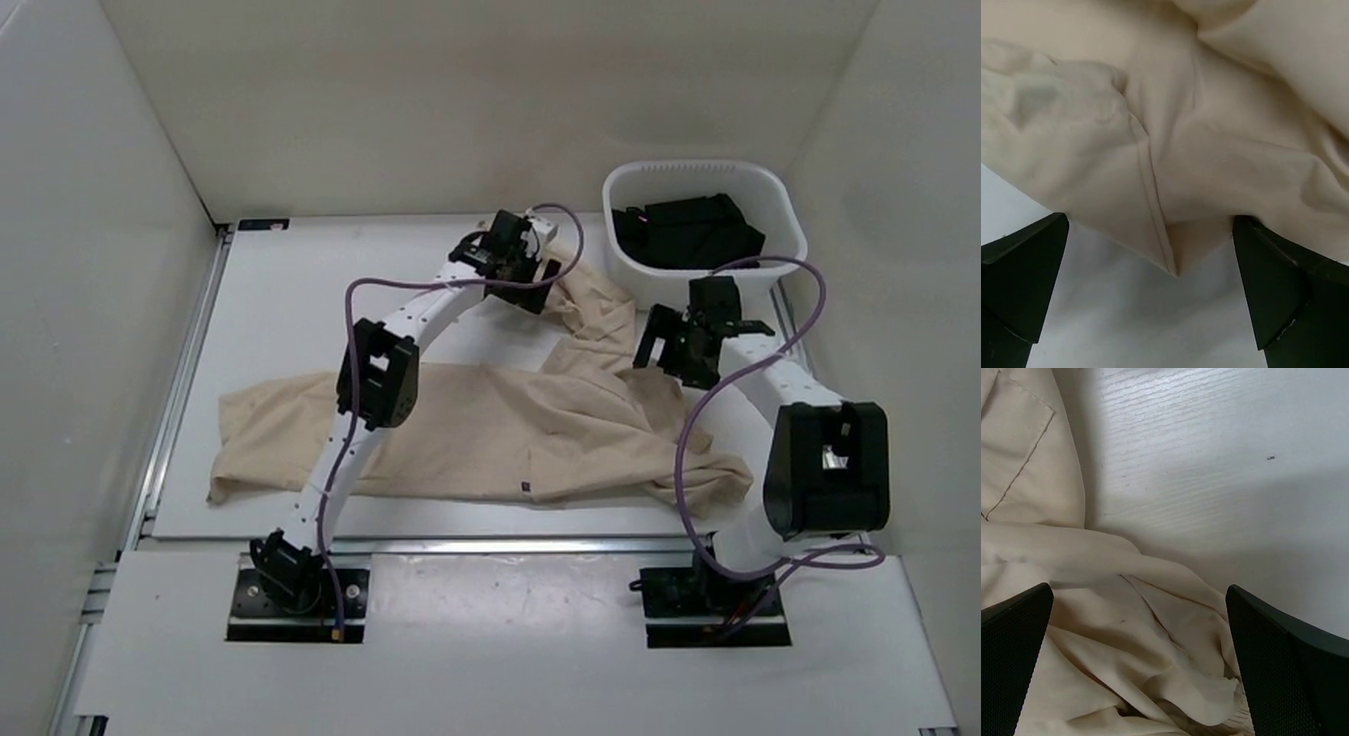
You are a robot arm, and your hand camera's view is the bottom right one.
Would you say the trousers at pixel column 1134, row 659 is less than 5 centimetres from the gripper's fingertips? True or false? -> False.
